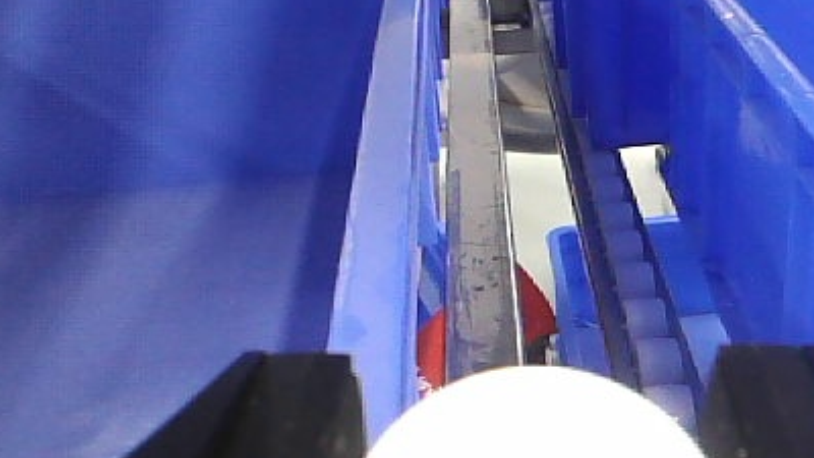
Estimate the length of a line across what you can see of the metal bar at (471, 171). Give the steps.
Actual size ≈ 4.0 cm
Opposite edges: (448, 172), (505, 171)
Size in pixels = sqrt((505 - 448)^2 + (172 - 171)^2) = 57 px
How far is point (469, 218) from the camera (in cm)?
62.5
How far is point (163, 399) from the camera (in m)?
0.489
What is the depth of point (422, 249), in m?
0.331
